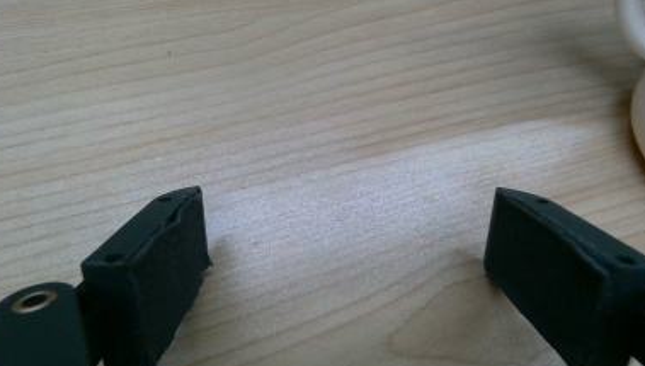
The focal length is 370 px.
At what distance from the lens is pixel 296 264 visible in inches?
4.05

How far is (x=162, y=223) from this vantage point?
0.070 metres

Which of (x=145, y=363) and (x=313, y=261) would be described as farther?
(x=313, y=261)

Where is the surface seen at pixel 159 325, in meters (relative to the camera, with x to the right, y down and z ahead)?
(-0.030, 0.026, 0.067)

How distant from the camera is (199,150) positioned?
0.394ft

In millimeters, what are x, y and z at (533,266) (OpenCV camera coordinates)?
(42, 17, 75)

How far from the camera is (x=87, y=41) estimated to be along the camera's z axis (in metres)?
0.143

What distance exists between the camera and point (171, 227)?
71 mm

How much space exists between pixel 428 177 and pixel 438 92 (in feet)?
0.120

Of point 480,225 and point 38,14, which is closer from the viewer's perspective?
point 480,225

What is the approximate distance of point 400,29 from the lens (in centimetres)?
15.1

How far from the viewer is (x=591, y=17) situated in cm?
15.8

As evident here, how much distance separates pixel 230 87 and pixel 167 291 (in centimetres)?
8.5

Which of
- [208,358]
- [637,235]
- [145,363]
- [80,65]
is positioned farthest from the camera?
[80,65]

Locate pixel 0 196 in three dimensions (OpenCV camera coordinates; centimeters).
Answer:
(-9.9, 0.4, 11.0)

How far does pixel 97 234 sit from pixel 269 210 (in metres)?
0.051

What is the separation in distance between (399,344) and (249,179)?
2.51 inches

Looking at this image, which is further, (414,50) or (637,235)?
(414,50)

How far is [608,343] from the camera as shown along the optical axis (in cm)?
6.2

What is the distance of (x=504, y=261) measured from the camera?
0.276ft

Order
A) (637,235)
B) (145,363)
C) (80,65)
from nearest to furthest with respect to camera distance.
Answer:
(145,363), (637,235), (80,65)

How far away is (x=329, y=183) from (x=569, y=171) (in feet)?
0.254

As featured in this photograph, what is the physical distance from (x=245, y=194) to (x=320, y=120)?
37 mm
